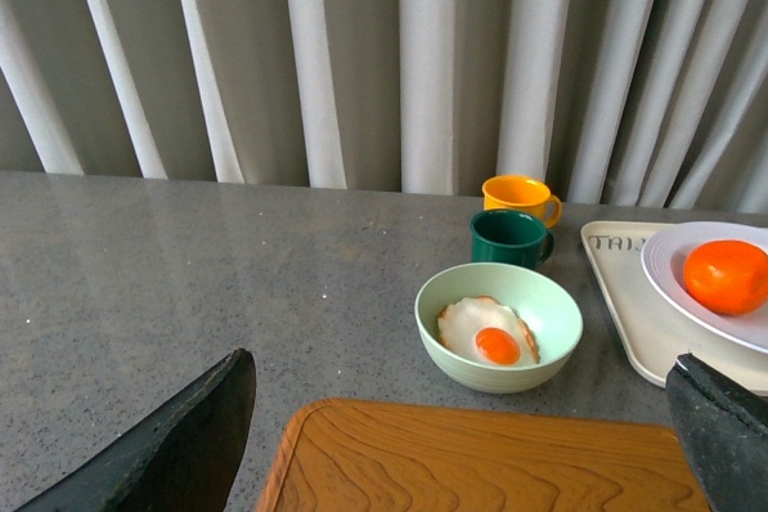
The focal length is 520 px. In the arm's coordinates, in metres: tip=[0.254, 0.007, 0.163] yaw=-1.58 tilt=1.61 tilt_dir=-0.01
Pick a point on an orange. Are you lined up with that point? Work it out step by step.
Orange: pixel (727, 272)
Where the gripper would land if it went straight down: below the picture
Error right in the picture ≈ 0.278 m
Error up in the picture ≈ 0.317 m
Picture right, in the arm's axes = (cos(yaw), sin(yaw)) = (cos(-1.58), sin(-1.58)) = (-0.009, -1.000)
Picture up, in the arm's axes = (-sin(yaw), cos(yaw)) = (1.000, -0.009)
Move = error right · picture right + error up · picture up = 0.278 · (-0.009, -1.000) + 0.317 · (1.000, -0.009) = (0.314, -0.281) m
Target = tip + move = (0.254, 0.007) + (0.314, -0.281) = (0.568, -0.274) m
Length of the move = √(0.314² + (-0.281)²) = 0.421 m
Lined up (within 0.02 m)? 0.421 ≥ 0.02, so no
